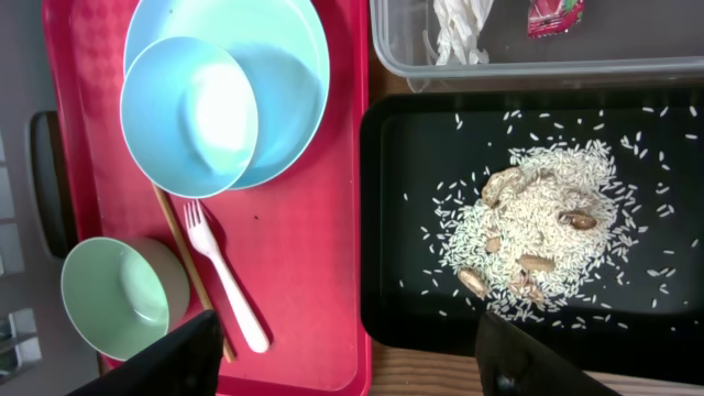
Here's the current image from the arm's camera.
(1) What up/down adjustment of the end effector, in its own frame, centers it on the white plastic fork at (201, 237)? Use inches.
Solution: You'd move 3.9 inches down.
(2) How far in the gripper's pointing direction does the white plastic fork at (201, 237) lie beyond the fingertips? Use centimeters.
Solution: Looks like 20.9 centimeters.
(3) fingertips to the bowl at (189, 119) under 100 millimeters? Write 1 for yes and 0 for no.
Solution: 0
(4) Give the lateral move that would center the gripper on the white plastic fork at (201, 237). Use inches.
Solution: From here, 5.4 inches left.
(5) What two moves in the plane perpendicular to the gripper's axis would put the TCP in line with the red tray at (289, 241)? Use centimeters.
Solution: It's 5.4 centimeters left and 9.7 centimeters down in the gripper's frame.
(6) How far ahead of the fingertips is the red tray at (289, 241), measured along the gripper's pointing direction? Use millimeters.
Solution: 201 millimeters from the fingertips.
